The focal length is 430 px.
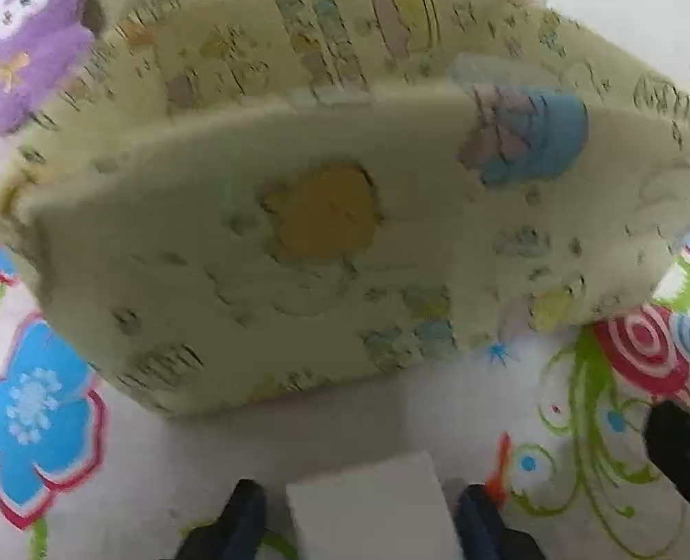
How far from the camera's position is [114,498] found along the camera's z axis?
0.370 feet

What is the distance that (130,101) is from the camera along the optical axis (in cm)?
13.9

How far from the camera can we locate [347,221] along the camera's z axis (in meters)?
0.078

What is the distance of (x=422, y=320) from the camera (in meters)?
0.114

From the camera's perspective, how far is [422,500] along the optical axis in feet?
0.304

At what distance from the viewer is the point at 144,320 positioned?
0.276 ft

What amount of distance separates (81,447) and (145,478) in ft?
0.104

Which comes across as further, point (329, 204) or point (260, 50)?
point (260, 50)

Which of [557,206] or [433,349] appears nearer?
[557,206]

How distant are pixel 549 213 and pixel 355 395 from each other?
0.277 feet

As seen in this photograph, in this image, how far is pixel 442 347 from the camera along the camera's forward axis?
0.130 m

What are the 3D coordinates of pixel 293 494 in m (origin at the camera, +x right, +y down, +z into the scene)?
(-0.013, 0.052, 0.094)

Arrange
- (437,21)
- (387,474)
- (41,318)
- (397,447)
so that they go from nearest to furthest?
(387,474) → (397,447) → (41,318) → (437,21)

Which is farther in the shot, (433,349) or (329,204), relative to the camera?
(433,349)

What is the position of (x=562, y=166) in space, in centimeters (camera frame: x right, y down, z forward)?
(4.3, -2.5, 7.7)

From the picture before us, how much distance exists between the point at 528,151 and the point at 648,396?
12.6 centimetres

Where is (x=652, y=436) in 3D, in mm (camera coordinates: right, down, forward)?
(84, 37, 87)

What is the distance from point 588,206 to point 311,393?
0.334 feet

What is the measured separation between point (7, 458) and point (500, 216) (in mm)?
190

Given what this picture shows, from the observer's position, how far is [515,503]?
4.37 inches

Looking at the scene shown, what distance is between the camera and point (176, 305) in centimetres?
8.4

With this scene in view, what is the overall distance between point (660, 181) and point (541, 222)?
39 millimetres

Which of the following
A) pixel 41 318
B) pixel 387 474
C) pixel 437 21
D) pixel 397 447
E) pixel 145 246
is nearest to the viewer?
pixel 145 246
